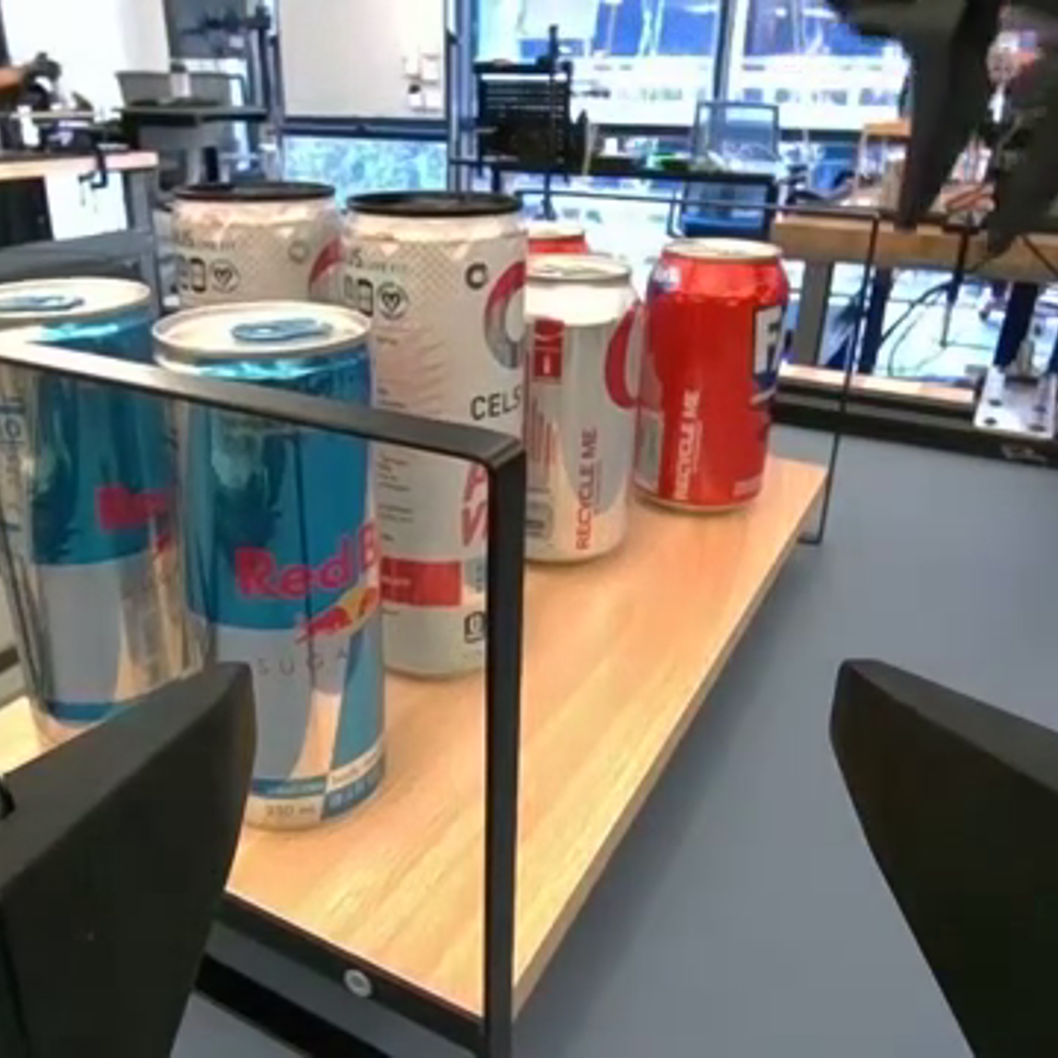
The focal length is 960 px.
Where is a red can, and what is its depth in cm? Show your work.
Pixel: (718, 280)
Edges: (687, 507), (726, 240)
Apparent span = √((726 − 687)² + (507 − 240)²) = 270 px
Actual span ≈ 12.5 cm
Depth = focal length × actual span / apparent span = 960 × 12.5 / 270 = 44.4 cm
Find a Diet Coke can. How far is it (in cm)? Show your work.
Pixel: (580, 295)
Edges: (583, 257), (583, 559)
Apparent span = 559 − 257 = 302 px
Actual span ≈ 12.6 cm
Depth = focal length × actual span / apparent span = 960 × 12.6 / 302 = 40.1 cm
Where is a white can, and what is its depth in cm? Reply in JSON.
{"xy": [254, 230], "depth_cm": 29.7}
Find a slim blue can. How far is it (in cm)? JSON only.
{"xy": [280, 498], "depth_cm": 22.1}
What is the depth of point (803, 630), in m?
0.460
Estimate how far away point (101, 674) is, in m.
0.280
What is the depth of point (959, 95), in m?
0.362
